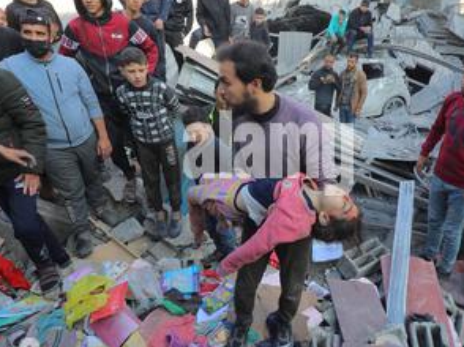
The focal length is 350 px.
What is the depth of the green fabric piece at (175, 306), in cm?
278.5
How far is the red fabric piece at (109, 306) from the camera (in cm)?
259.8
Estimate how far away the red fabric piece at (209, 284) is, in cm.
307.8
